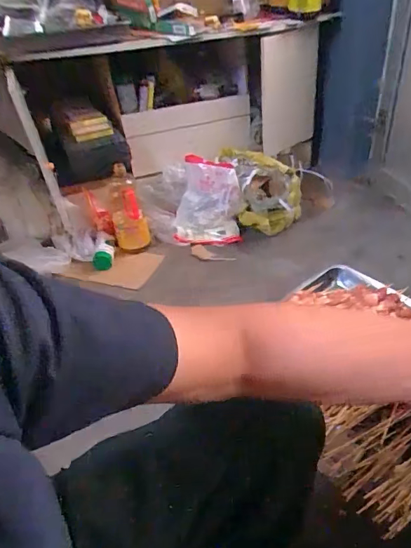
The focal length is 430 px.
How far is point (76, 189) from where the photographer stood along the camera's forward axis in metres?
1.465

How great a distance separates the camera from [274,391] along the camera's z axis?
316 millimetres

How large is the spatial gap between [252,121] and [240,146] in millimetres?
98

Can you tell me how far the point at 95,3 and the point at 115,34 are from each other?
9.8 cm

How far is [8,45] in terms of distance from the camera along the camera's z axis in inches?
50.13

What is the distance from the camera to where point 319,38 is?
1563 mm

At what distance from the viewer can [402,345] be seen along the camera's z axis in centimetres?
29.3

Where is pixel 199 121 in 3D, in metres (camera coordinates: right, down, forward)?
(-0.004, -0.497, 1.579)

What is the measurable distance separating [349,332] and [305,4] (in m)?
1.491

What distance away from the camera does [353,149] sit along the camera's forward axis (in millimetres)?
1846

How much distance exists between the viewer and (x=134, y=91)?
1.656 meters

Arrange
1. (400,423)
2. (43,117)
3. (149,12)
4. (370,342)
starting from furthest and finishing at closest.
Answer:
(43,117)
(149,12)
(400,423)
(370,342)

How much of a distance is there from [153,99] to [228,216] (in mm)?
505

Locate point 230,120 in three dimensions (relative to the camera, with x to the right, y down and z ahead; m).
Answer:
(0.104, -0.525, 1.634)

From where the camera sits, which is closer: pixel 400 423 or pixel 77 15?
pixel 400 423

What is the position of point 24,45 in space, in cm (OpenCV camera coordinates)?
(-45.1, -56.7, 129.7)

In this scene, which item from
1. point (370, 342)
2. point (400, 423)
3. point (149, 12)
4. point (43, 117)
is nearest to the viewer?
point (370, 342)

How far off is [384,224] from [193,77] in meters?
0.825

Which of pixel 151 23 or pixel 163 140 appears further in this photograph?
pixel 163 140

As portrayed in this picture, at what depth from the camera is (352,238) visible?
59.29 inches

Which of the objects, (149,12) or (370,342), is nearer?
(370,342)

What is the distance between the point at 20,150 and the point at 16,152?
16 millimetres

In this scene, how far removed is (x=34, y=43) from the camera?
1.320 meters
